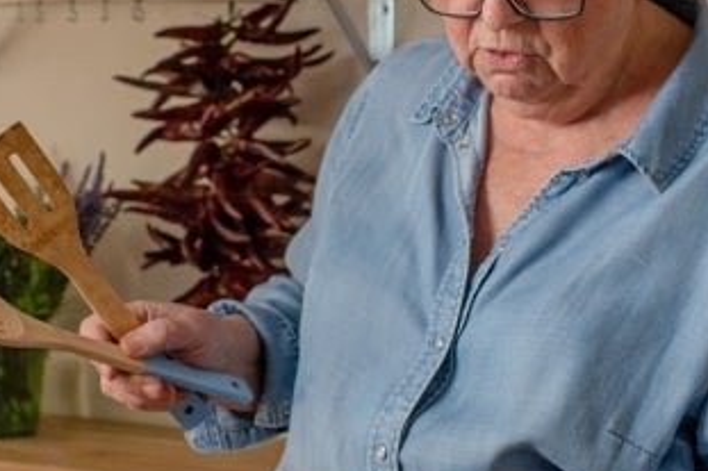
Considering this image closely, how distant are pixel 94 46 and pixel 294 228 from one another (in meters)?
0.49

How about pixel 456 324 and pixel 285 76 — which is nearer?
pixel 456 324

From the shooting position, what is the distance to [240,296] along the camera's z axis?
222cm

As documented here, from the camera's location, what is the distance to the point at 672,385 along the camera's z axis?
4.06 feet

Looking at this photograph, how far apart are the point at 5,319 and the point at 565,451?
0.38 m

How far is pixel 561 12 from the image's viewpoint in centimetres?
128

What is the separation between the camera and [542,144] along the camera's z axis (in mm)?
1397

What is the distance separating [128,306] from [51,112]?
1.21 metres

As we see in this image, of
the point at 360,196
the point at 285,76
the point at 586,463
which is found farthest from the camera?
the point at 285,76

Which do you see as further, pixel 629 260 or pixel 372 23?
pixel 372 23

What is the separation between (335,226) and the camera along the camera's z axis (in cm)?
147

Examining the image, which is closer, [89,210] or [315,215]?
[315,215]

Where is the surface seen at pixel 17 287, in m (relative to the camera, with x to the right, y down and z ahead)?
(-0.43, 0.07, 2.38)

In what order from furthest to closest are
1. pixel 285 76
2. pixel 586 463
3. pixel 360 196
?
1. pixel 285 76
2. pixel 360 196
3. pixel 586 463

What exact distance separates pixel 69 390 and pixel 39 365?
0.61 feet

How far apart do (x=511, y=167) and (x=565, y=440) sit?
0.83 feet

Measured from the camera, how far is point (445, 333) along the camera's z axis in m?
1.32

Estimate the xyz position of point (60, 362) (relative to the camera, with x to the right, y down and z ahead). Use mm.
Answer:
(-409, 178, 2609)

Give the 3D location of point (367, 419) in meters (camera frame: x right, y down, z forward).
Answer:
(0.01, 0.13, 1.33)

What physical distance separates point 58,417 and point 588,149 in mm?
1389

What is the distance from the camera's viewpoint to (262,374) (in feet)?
4.95

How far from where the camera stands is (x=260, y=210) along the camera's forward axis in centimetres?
222

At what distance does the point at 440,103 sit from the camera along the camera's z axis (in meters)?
1.47
